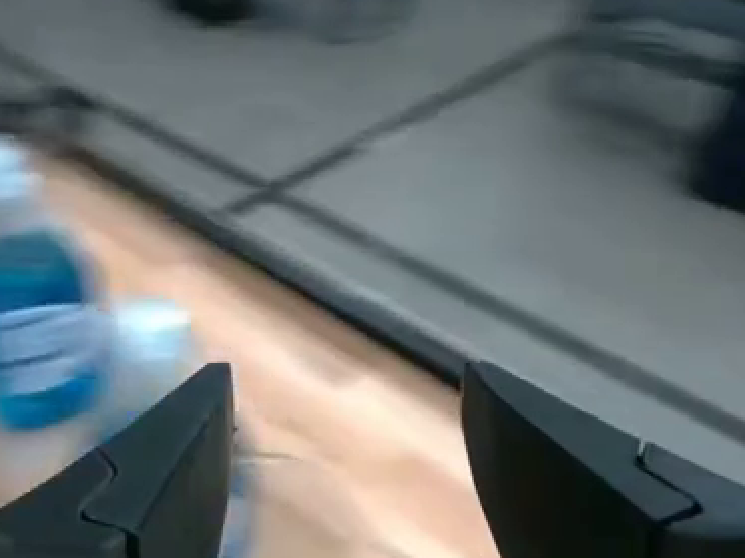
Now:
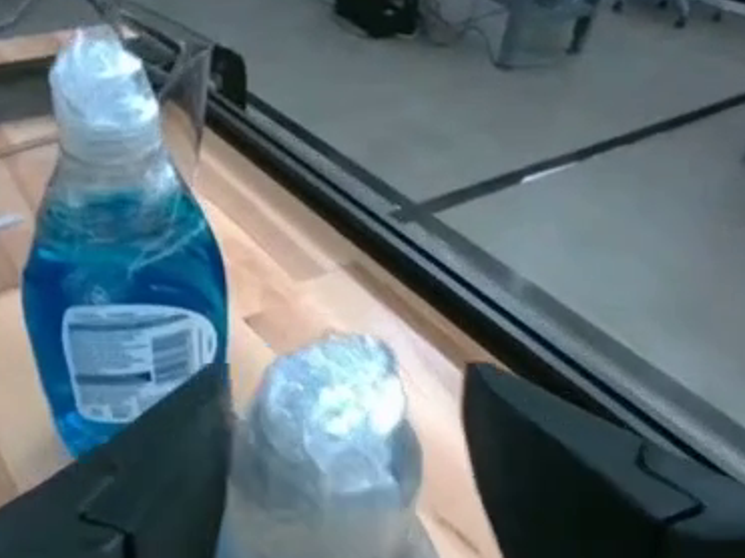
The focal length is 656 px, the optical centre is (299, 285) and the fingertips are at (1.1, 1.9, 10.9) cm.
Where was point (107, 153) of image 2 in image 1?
[5, 210]
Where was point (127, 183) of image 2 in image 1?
[21, 226]
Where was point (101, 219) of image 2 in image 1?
[5, 252]
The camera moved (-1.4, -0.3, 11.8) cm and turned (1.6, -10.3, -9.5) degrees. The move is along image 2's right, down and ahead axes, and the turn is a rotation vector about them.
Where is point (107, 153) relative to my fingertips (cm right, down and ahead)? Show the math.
In image 1: (5, 210)
Lens distortion: small
Corrected for the turn = (5, 210) rotated by (-1.6, 10.3, 9.5) degrees = (151, 197)
Disparity in x = 151 − 107 = 44 px
Pixels from centre = 151 − 299 = -148 px
Depth = (focal length × move right − pixels from centre × move ahead) ÷ disparity = (656 × (-1.4) − (-148) × 11.8) ÷ 44 = (-918.4 − (-1746.4)) ÷ 44 = 828 ÷ 44 = 18.8 cm
Right of the camera = (x − centre x) × depth ÷ focal length = (107 − 299) × 18.8 ÷ 656 = -5.5 cm
Down from the camera = (y − centre y) × depth ÷ focal length = (153 − 285) × 18.8 ÷ 656 = -3.8 cm
Offset = (right, down, depth) − fingertips = (-5.5, -3.8, 18.8) − (1.1, 1.9, 10.9) = (-6.6, -5.7, 7.9) cm
Between the fingers? no
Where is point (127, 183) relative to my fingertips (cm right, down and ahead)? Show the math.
In image 1: (21, 226)
Lens distortion: small, but the point shifts too little to triangulate reliably
Estimated depth ≈ 19.9 cm
Right of the camera = (x − centre x) × depth ÷ focal length = (127 − 299) × 19.9 ÷ 656 = -5.2 cm
Down from the camera = (y − centre y) × depth ÷ focal length = (183 − 285) × 19.9 ÷ 656 = -3.1 cm
Offset = (right, down, depth) − fingertips = (-5.2, -3.1, 19.9) − (1.1, 1.9, 10.9) = (-6.3, -5.0, 9.0) cm
Between the fingers? no
